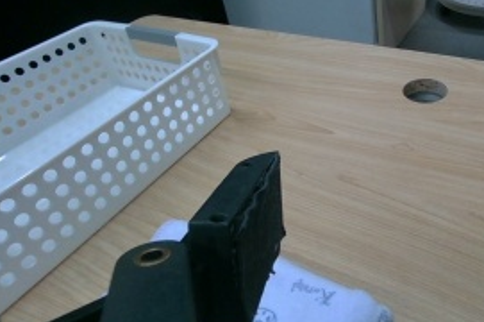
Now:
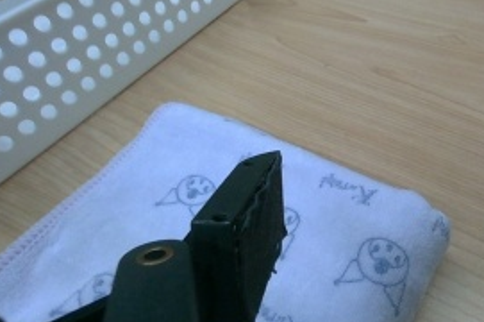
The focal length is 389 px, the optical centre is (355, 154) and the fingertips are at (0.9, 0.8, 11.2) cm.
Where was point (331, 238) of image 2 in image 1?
out of view
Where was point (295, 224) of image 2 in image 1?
out of view
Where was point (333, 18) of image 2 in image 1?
[305, 131]
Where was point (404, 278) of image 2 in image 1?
out of view
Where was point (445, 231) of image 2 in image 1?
out of view
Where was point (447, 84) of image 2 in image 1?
[398, 188]
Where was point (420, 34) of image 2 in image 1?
[377, 143]
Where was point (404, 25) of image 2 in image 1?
[364, 135]
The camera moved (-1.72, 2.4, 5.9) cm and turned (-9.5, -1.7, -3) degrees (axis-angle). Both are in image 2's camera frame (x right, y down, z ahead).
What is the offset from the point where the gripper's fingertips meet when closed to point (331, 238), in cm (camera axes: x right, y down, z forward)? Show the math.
Match in image 1: out of view, so can't triangulate
Estimated depth: about 15.8 cm
Right of the camera = (x - centre x) * depth / focal length = (331 - 355) * 15.8 / 389 = -1.0 cm
Down from the camera = (y - centre y) * depth / focal length = (238 - 154) * 15.8 / 389 = 3.4 cm
From the fingertips = (right, down, depth) - fingertips = (-1.0, 3.4, 15.8) - (0.9, 0.8, 11.2) = (-1.9, 2.6, 4.6) cm
Between the fingers? no
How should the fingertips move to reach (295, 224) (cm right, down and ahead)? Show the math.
Match in image 1: out of view, so can't triangulate
Estimated depth: about 16.8 cm
Right of the camera = (x - centre x) * depth / focal length = (295 - 355) * 16.8 / 389 = -2.6 cm
Down from the camera = (y - centre y) * depth / focal length = (224 - 154) * 16.8 / 389 = 3.0 cm
From the fingertips = (right, down, depth) - fingertips = (-2.6, 3.0, 16.8) - (0.9, 0.8, 11.2) = (-3.5, 2.2, 5.6) cm
Between the fingers? no
